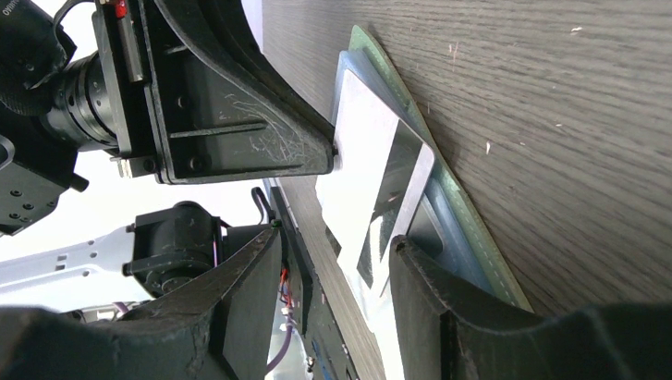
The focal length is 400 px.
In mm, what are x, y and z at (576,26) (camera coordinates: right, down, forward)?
(48, -33, 79)

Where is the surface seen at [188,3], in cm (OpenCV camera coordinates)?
(-6.7, -8.5, 18.2)

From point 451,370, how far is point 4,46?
0.25 m

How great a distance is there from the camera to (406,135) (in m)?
0.13

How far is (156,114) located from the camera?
0.618 feet

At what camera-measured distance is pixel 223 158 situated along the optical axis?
19.2 cm

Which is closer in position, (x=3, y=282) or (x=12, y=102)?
(x=12, y=102)

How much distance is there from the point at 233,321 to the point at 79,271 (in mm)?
352

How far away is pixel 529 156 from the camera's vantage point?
94 mm

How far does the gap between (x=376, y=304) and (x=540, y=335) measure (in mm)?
132

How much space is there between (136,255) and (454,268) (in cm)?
33.6

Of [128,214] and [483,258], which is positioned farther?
[128,214]

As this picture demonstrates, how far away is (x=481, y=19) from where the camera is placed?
0.11 meters

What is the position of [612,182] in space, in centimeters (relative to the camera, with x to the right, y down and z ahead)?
(5.2, -0.1, 7.4)

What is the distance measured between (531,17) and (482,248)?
0.06 m

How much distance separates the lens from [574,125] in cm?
8.1

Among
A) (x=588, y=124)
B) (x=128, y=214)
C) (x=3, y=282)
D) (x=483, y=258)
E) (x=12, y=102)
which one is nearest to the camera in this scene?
(x=588, y=124)

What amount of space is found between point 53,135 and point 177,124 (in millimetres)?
121

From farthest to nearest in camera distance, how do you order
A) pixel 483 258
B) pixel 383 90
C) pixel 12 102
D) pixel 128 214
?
pixel 128 214
pixel 12 102
pixel 383 90
pixel 483 258

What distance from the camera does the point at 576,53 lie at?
0.08 metres

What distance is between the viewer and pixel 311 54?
0.961 ft

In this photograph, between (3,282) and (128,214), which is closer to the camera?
(3,282)

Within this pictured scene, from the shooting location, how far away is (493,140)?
0.349 feet
